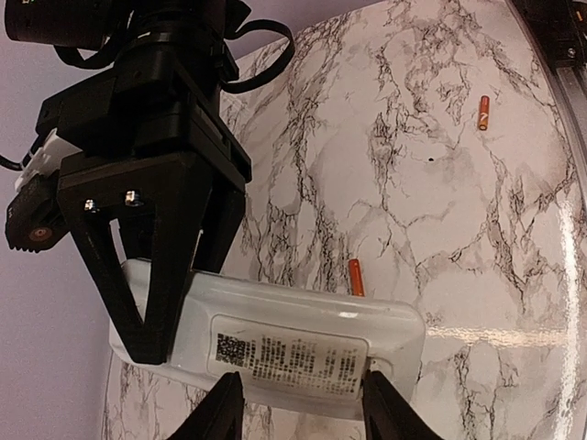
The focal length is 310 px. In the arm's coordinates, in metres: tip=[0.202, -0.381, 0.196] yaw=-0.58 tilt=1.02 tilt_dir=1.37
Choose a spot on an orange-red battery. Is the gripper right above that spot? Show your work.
Orange-red battery: at (483, 105)
Spot straight below the gripper: (310, 386)
Gap right in the image ≈ 0.130 m
Gap up in the image ≈ 0.244 m
Image right, in the arm's axes = (cos(yaw), sin(yaw)) = (cos(-0.58), sin(-0.58)) = (0.836, -0.548)
Image up, in the arm's axes = (-sin(yaw), cos(yaw)) = (0.548, 0.836)
Move = gap right × image right + gap up × image up = 0.130 × (0.836, -0.548) + 0.244 × (0.548, 0.836) = (0.242, 0.133) m
New position = tip + move = (0.202, -0.381) + (0.242, 0.133) = (0.444, -0.248) m
Length of the move = √(0.242² + 0.133²) = 0.276 m
Lined up (within 0.02 m)? 0.276 ≥ 0.02, so no
